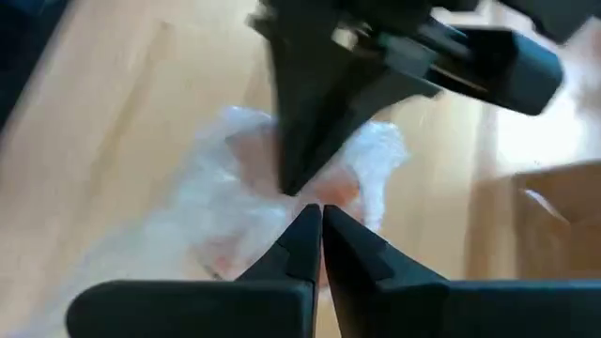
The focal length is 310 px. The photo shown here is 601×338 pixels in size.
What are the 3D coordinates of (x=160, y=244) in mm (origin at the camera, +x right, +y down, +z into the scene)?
(-98, 52, 211)

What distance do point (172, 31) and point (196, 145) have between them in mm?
90

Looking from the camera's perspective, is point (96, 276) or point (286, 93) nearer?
point (286, 93)

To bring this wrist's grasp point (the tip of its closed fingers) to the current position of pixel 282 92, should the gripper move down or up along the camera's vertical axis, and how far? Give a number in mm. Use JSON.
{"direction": "up", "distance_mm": 48}

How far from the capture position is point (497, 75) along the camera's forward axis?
0.106m

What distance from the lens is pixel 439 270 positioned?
9.52 inches

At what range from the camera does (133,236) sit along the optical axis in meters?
0.209

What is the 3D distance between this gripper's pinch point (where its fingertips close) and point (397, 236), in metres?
0.150

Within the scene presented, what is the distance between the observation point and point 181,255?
0.212 meters

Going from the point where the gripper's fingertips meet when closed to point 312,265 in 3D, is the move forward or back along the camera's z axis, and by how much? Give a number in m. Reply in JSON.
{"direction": "back", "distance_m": 0.045}

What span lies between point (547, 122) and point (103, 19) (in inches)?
15.21

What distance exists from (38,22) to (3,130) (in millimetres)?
80

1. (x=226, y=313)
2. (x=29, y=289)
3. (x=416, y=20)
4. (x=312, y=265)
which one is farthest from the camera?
(x=29, y=289)

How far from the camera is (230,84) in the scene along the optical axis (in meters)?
0.234

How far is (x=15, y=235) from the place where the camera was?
0.647ft

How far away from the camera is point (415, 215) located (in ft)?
0.804

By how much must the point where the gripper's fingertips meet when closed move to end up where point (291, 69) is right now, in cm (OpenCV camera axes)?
(-1.4, -5.5, 0.0)

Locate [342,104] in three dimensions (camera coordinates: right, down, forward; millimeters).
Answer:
(15, -24, 110)

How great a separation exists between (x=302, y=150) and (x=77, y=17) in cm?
21.7

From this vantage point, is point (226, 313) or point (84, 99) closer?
point (226, 313)

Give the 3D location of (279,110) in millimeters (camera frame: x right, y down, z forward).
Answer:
(-9, -24, 121)

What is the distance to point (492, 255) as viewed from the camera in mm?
251

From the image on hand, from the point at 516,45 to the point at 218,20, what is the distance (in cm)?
20.9

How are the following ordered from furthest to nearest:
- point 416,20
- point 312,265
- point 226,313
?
point 416,20 → point 312,265 → point 226,313

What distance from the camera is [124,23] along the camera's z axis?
0.742 ft

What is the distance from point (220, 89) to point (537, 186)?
28.5cm
